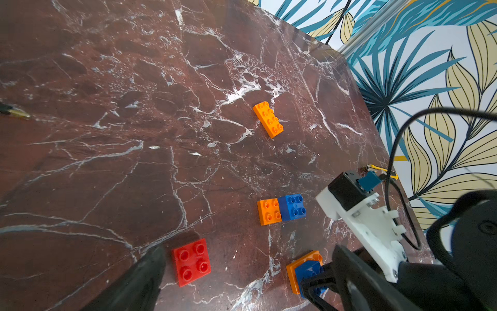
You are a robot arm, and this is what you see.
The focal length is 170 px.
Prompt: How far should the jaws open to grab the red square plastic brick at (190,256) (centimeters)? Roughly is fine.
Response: 3 cm

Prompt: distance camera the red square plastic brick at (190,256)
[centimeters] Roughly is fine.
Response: 17 cm

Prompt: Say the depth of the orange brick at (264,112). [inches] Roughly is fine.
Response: 12 in

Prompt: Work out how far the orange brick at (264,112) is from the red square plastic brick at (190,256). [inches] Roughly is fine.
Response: 9 in

